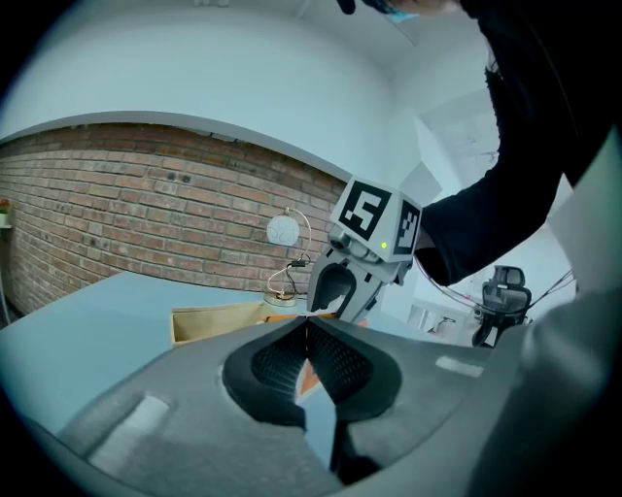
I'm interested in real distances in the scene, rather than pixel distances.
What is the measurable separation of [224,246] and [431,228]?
0.680 metres

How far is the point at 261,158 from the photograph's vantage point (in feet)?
2.043

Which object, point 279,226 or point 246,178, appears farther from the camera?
point 246,178

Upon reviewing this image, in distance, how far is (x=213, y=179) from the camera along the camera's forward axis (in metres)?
0.539

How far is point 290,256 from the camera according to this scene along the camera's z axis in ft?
2.397

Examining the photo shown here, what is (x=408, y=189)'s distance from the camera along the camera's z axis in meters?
0.818

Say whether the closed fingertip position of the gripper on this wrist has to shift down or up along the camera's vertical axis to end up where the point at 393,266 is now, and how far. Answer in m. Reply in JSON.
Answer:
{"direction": "up", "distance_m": 0.033}

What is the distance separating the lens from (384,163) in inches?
31.98

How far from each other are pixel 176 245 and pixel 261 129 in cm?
59.5

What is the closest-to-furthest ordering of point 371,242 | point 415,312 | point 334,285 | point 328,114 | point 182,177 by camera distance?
point 371,242 < point 334,285 < point 182,177 < point 328,114 < point 415,312

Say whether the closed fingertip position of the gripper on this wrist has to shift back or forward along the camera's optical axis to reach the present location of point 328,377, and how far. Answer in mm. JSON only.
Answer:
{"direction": "back", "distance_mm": 31}

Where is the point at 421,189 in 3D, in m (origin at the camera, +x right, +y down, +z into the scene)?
(0.771, -0.401, 0.822)

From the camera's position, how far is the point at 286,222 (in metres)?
0.555

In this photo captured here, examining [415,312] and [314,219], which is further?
[415,312]

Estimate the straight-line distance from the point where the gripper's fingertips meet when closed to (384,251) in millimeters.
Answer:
81

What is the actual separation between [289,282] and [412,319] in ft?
5.615

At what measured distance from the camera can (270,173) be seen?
651 mm

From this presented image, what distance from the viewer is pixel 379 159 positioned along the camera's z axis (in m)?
0.790

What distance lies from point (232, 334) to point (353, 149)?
898 millimetres

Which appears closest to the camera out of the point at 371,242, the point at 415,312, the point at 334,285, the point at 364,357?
the point at 364,357

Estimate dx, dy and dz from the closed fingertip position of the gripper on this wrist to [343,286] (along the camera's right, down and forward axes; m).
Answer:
(0.049, 0.011, 0.123)

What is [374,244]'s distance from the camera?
0.136 m

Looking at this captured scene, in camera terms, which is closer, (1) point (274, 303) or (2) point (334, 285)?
(2) point (334, 285)

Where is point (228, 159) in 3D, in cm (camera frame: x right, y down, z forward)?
(-36.4, -40.2, 55.7)

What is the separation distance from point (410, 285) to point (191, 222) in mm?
1337

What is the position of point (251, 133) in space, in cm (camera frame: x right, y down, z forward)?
(-23.7, -47.1, 48.7)

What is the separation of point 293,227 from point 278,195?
8.93 inches
